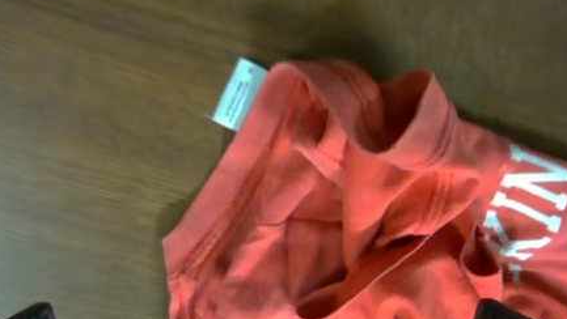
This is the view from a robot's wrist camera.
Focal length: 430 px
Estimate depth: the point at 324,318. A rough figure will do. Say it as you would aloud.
twenty centimetres
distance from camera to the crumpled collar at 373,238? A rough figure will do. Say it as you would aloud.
twenty-one centimetres
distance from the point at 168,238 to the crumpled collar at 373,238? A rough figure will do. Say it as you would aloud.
ten centimetres
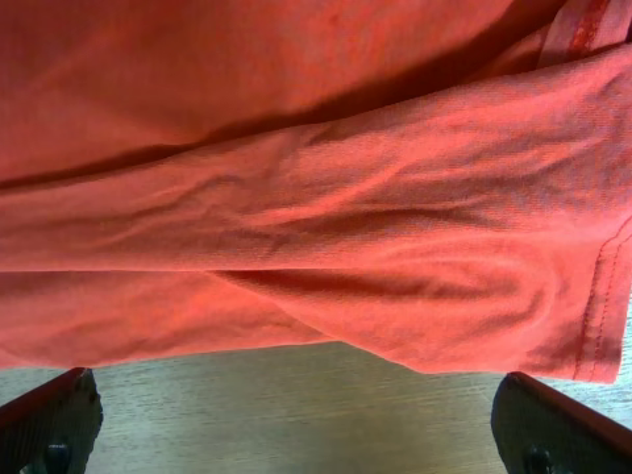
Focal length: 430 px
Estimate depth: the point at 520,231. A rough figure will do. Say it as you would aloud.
eighteen centimetres
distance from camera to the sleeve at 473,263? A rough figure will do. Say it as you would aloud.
nineteen centimetres
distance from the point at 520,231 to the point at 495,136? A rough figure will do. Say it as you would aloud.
four centimetres
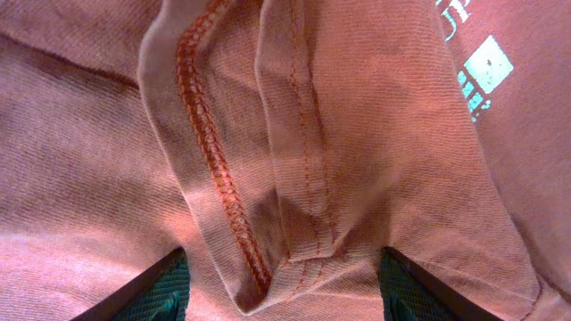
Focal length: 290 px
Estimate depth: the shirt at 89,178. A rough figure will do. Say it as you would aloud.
eight centimetres
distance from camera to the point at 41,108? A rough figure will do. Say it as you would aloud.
seven centimetres
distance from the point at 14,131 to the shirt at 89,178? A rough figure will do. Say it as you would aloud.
two centimetres
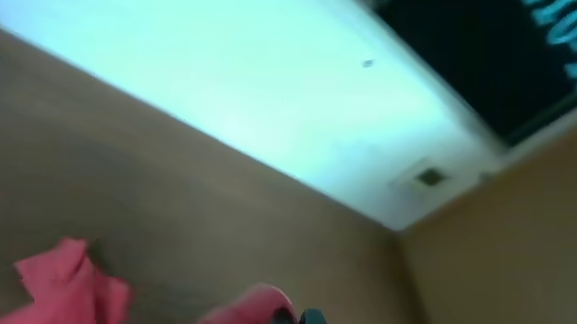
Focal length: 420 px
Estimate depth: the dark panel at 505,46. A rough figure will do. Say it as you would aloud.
eighty-six centimetres
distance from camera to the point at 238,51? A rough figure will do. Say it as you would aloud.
seventy-six centimetres
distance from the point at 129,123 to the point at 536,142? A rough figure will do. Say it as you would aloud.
ninety-five centimetres
